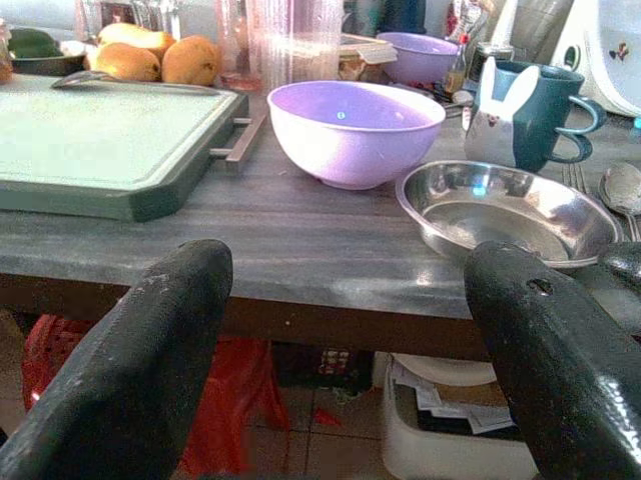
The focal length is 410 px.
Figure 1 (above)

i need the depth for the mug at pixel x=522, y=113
Around 324mm
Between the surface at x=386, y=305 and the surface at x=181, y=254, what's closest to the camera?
The surface at x=181, y=254
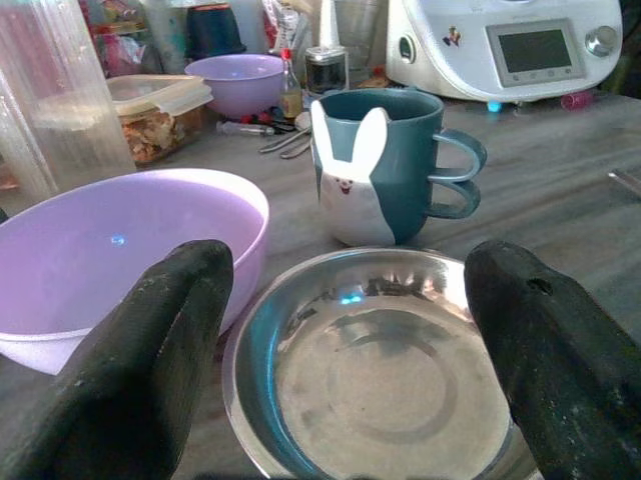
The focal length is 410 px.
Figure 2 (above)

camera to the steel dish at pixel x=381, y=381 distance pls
Around 186mm
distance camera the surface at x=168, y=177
Around 252mm
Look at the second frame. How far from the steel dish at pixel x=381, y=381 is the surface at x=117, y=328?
Around 147mm
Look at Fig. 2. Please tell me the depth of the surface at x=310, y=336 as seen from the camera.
Around 199mm
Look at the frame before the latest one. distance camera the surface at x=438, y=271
Around 247mm
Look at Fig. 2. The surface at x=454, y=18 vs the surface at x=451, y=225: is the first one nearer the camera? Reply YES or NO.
NO
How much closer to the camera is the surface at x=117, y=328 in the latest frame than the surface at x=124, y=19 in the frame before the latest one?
594mm
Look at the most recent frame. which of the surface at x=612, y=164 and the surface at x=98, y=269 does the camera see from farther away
The surface at x=612, y=164
